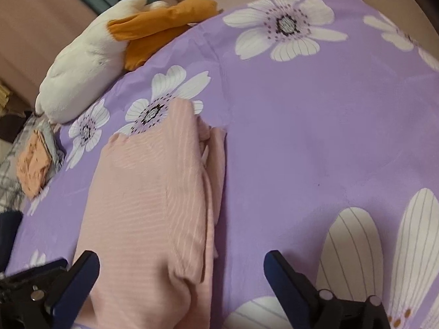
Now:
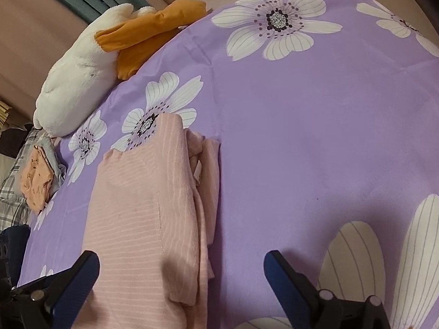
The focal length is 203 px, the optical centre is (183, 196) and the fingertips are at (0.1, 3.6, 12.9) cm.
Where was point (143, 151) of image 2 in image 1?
[150, 135]
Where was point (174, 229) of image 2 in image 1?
[182, 206]
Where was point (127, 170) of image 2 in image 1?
[132, 153]
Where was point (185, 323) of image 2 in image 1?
[188, 302]
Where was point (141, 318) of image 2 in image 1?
[143, 297]
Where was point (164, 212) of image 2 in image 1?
[171, 191]
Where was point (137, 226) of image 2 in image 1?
[142, 205]
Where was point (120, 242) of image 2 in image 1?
[123, 221]
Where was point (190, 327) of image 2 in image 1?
[194, 306]
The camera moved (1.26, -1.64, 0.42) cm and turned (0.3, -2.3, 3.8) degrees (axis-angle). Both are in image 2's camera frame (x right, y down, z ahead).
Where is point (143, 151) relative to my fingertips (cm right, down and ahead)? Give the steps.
Same point in image 1: (150, 135)
Lens distortion: too large to triangulate
Depth ≈ 23.4 cm
Right of the camera ≈ -4.8 cm
Down from the camera ≈ -5.3 cm
From the fingertips = (right, down, depth) - fingertips = (-4.8, -5.3, 23.4) - (0.1, 3.6, 12.9) = (-4.9, -8.9, 10.5) cm
Would the fingertips close on that exact spot? no
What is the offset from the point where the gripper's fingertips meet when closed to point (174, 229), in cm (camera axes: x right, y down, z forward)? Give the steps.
Same point in image 1: (182, 206)
Lens distortion: small
Without the rotation = (182, 206) rotated by (-0.3, 2.3, -3.8) degrees = (191, 207)
Parallax in y = 207 - 229 = -22 px
Pixels from centre = 207 - 196 = 11 px
Depth = (focal length × move down - pixels from centre × move ahead) / parallax = (203 × (-1.64) - 11 × 0.42) / (-22) = (-332.92 - 4.62) / (-22) = -337.54 / (-22) = 15.3 cm
Right of the camera = (x - centre x) × depth / focal length = (174 - 183) × 15.3 / 203 = -0.7 cm
Down from the camera = (y - centre y) × depth / focal length = (229 - 196) × 15.3 / 203 = 2.5 cm
From the fingertips = (right, down, depth) - fingertips = (-0.7, 2.5, 15.3) - (0.1, 3.6, 12.9) = (-0.8, -1.1, 2.4) cm
Would the fingertips close on that exact spot? no
